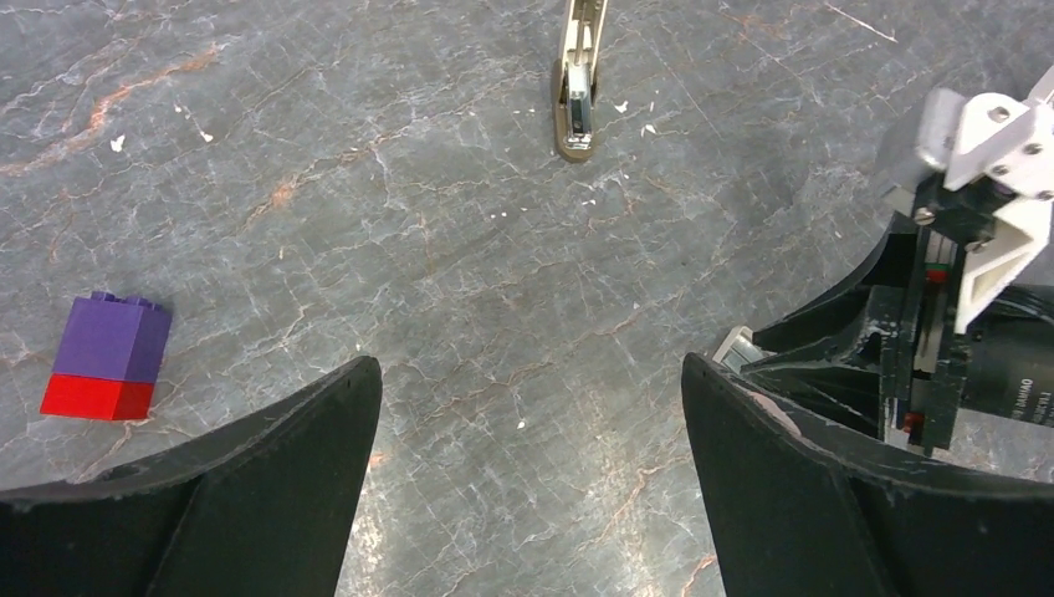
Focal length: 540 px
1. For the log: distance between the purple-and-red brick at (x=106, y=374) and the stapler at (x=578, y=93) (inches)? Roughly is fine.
It's about 12 inches.
